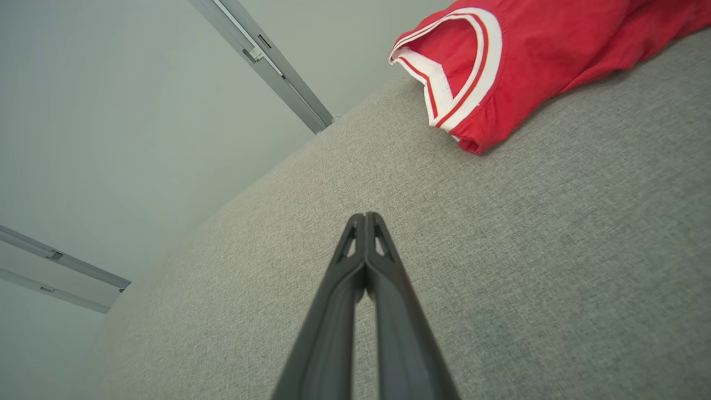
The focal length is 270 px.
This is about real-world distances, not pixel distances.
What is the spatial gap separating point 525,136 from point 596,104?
46mm

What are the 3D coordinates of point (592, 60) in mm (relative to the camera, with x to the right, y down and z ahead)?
(160, -94, 178)

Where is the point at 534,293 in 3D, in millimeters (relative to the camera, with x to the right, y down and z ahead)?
(92, 49, 140)

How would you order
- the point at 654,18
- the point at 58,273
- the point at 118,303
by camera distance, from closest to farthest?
the point at 654,18, the point at 118,303, the point at 58,273

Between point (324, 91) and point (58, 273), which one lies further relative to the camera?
point (58, 273)

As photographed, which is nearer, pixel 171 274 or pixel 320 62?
pixel 171 274

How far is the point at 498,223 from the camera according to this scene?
169mm

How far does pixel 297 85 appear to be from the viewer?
0.68 metres

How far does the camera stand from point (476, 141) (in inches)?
7.62

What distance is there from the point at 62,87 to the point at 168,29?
29.9 centimetres

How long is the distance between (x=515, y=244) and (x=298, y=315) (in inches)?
6.45

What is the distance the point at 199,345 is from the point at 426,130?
1.008 ft

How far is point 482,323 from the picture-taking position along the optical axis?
146 millimetres

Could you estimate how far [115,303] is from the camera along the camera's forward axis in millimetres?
528

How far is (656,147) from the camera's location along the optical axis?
14.2 centimetres

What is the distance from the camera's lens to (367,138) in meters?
0.31

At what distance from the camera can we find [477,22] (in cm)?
21.4

